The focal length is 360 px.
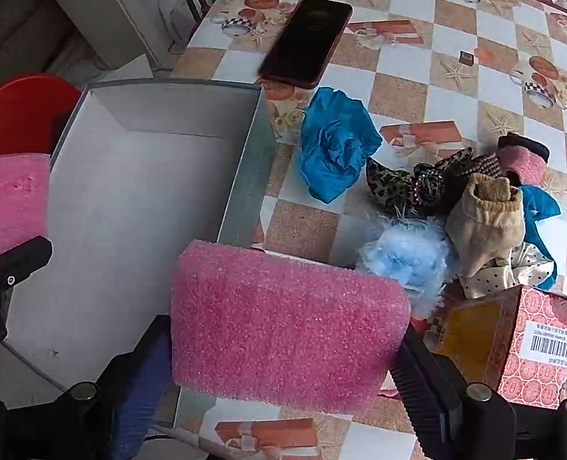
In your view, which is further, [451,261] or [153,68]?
[153,68]

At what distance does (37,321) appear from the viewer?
1.000 ft

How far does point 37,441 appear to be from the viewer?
0.055 meters

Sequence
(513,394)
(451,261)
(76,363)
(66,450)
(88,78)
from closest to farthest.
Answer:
1. (66,450)
2. (513,394)
3. (451,261)
4. (76,363)
5. (88,78)

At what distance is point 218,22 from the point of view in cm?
45.1

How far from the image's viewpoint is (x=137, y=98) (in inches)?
13.35

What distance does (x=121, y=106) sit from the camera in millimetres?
357

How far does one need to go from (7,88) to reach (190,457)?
3.294ft

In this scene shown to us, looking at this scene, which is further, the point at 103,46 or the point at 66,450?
the point at 103,46

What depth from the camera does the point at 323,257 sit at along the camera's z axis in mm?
342

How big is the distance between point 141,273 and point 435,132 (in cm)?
35.6

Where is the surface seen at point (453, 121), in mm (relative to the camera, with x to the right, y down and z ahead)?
(196, -124, 365)

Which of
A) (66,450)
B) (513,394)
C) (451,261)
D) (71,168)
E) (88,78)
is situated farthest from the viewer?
(88,78)

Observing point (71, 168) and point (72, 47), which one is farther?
point (72, 47)

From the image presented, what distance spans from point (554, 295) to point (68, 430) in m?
0.235

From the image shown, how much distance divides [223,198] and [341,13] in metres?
0.300

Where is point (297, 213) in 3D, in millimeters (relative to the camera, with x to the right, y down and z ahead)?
(14, -16, 357)

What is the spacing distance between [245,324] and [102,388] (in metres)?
0.043

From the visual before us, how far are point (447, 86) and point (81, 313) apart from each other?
505 mm

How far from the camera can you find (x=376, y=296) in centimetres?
9.7

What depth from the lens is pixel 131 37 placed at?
1.008m

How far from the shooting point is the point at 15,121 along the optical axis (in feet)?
1.929

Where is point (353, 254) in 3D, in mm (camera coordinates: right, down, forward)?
(67, 23, 339)
